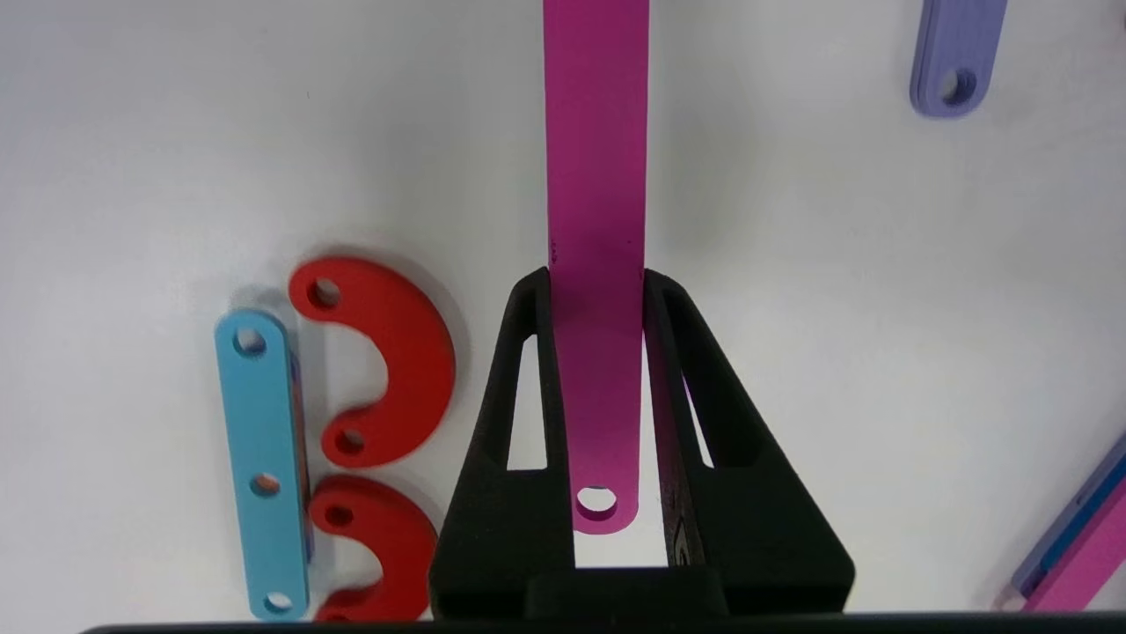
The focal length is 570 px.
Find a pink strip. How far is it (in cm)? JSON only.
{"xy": [595, 29], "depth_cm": 10.8}
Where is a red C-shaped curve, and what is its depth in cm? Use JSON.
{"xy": [376, 305], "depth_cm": 16.7}
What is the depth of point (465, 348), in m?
0.182
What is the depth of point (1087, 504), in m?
0.210
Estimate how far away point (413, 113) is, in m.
0.158
